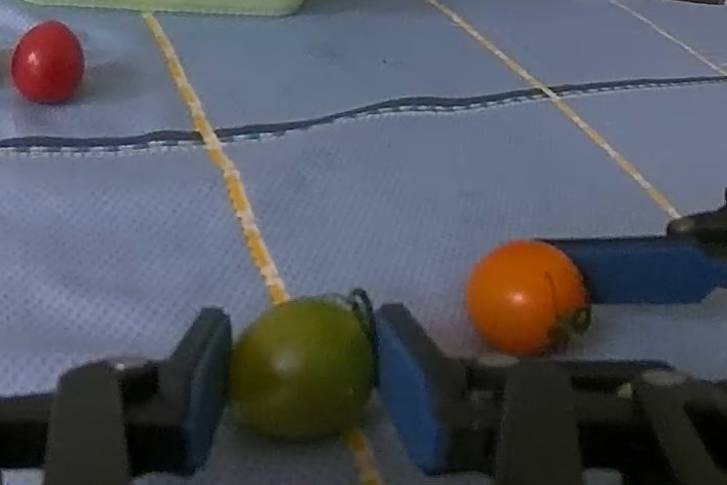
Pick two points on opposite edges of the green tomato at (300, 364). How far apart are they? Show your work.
Real span ≈ 3.0 cm
Edge pixels: (294, 299), (309, 442)
Span in the image = √((309 - 294)² + (442 - 299)²) = 144 px
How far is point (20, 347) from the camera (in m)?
0.159
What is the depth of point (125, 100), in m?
0.256
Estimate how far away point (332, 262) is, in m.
0.205
